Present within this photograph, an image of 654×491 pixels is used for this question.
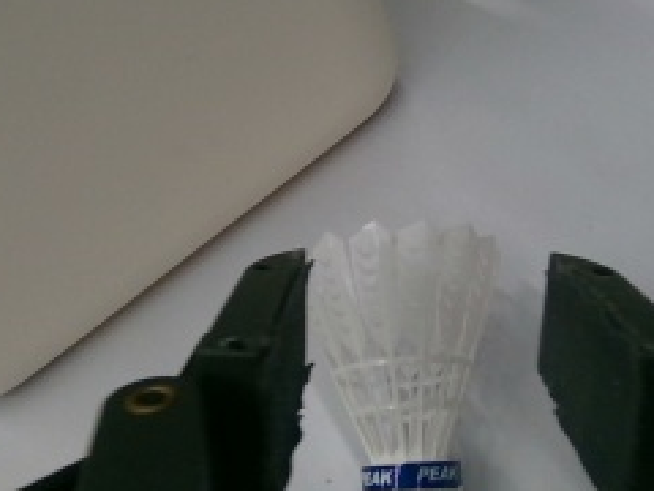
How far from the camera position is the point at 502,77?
0.795ft

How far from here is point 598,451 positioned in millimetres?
82

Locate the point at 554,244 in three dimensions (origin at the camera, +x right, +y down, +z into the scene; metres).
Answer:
(0.074, 0.000, 0.189)

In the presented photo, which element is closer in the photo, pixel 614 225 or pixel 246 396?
pixel 246 396

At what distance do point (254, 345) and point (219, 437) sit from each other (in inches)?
0.49

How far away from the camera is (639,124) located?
20.1 cm

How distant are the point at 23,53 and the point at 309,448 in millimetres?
142

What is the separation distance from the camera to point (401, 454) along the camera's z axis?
0.147 meters

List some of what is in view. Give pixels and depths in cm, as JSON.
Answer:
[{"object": "bin", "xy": [61, 129], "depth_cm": 18.9}, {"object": "shuttlecock", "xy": [407, 364], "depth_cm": 14.8}]

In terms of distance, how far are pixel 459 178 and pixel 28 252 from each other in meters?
0.154

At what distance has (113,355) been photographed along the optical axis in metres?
0.244

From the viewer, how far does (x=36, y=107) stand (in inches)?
7.14

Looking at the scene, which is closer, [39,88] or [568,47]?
[39,88]

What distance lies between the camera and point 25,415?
245 mm

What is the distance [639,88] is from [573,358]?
161 mm

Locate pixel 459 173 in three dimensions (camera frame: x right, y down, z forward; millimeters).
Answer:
(50, -27, 223)

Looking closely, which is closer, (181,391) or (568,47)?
(181,391)

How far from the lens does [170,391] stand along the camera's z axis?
7.0 centimetres
